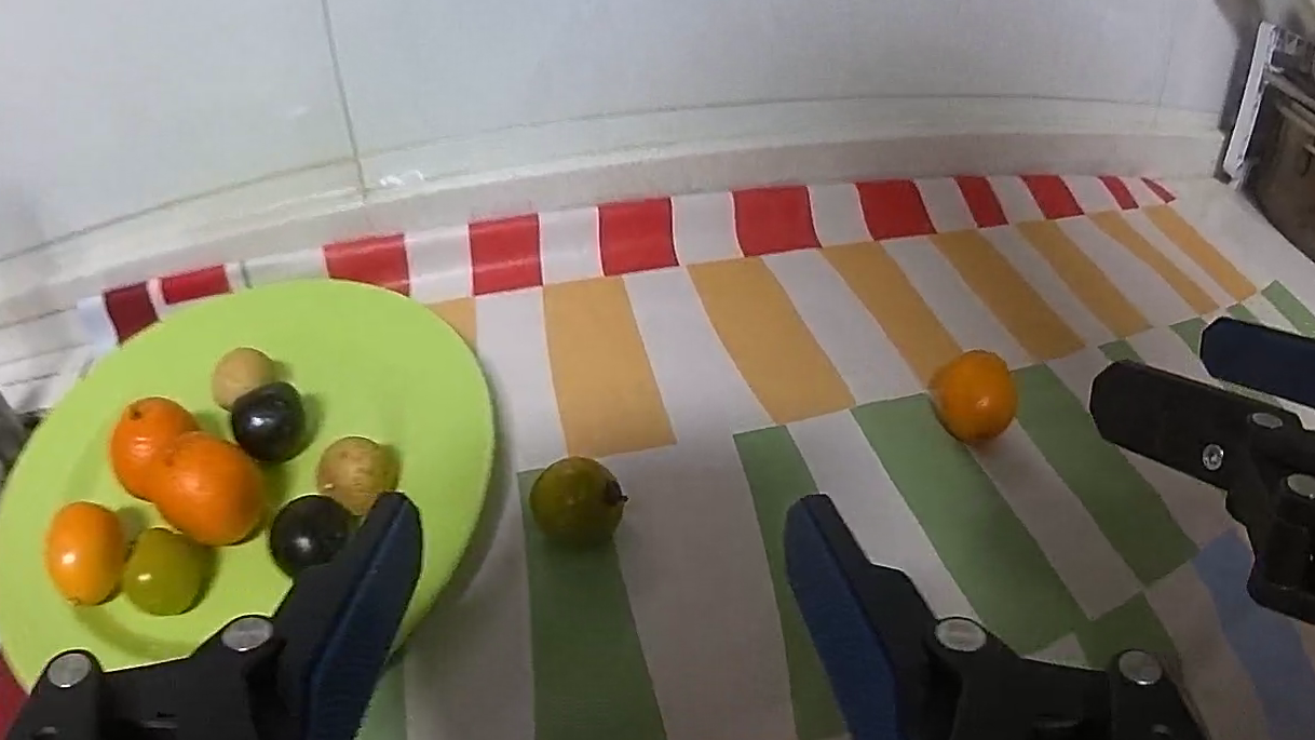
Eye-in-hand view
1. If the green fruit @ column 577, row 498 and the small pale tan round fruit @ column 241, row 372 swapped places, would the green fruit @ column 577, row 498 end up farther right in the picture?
no
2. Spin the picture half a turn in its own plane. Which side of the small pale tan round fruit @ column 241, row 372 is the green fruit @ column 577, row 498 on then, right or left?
left
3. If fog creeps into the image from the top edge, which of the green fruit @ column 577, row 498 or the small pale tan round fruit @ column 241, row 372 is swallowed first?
the small pale tan round fruit
